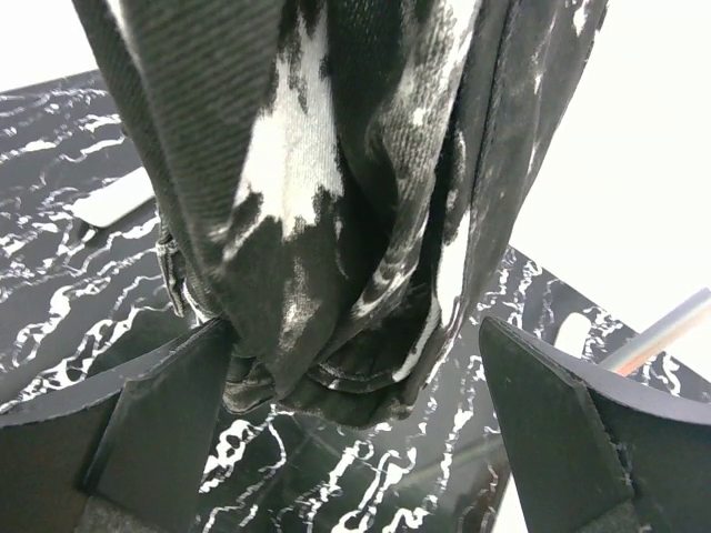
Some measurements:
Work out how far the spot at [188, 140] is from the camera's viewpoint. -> Its depth is about 8 cm.
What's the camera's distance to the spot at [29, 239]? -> 45 cm, roughly.
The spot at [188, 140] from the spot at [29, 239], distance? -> Looks like 49 cm.
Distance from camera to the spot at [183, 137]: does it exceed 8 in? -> No.
